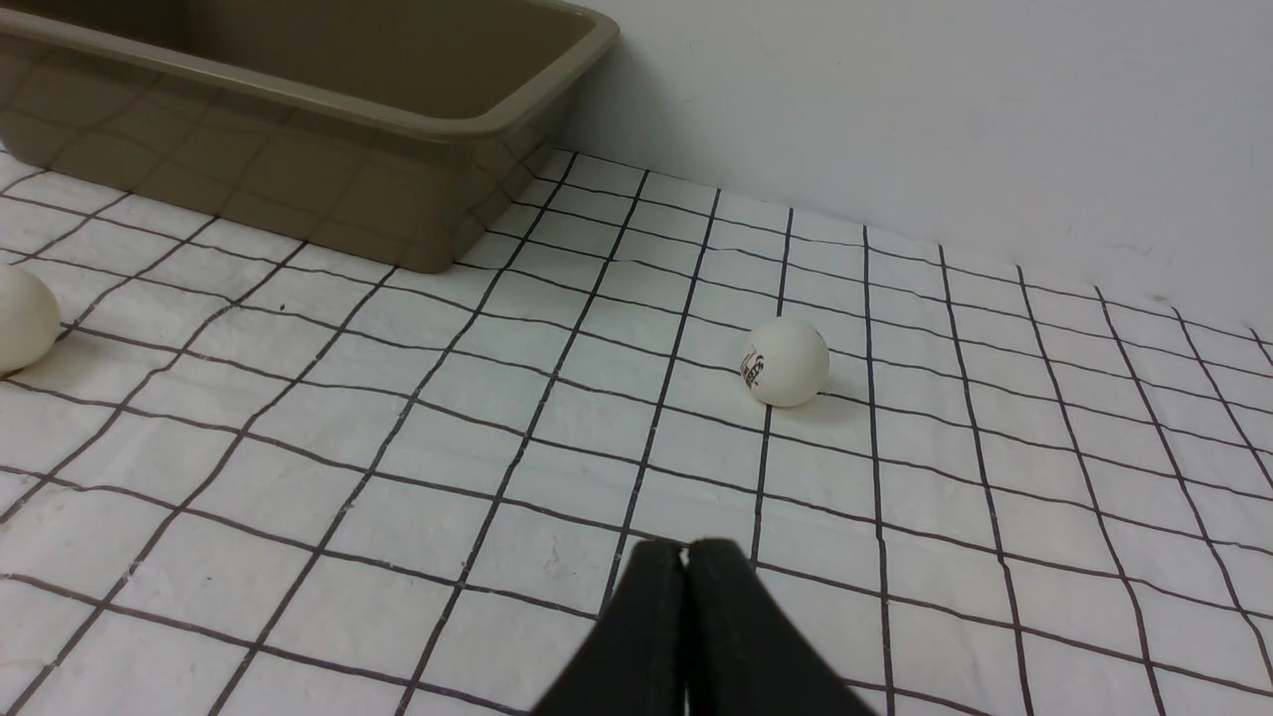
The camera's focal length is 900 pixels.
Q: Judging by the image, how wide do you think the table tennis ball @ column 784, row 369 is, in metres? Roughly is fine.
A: about 0.04 m
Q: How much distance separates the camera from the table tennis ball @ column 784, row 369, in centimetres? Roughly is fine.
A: about 40 cm
